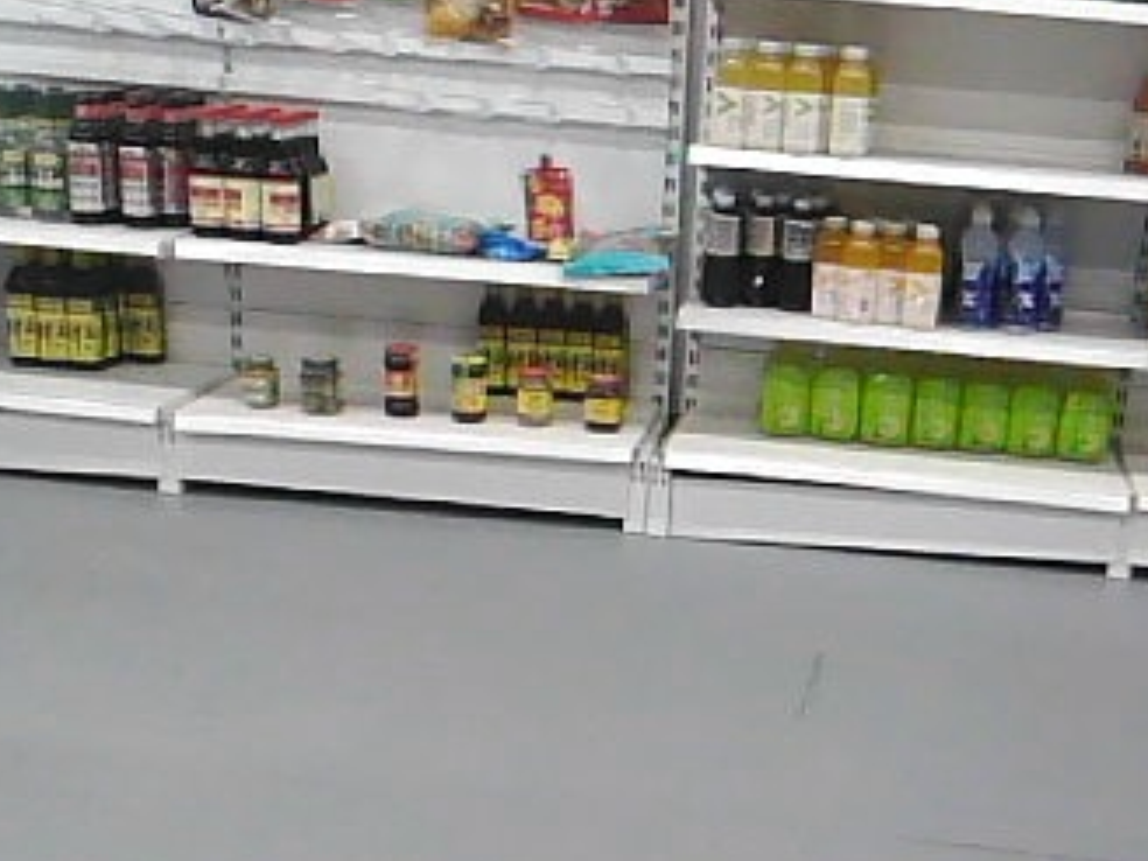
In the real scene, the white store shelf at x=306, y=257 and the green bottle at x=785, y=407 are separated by 95 centimetres, point to point.
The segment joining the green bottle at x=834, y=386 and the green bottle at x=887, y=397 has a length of 10 centimetres.
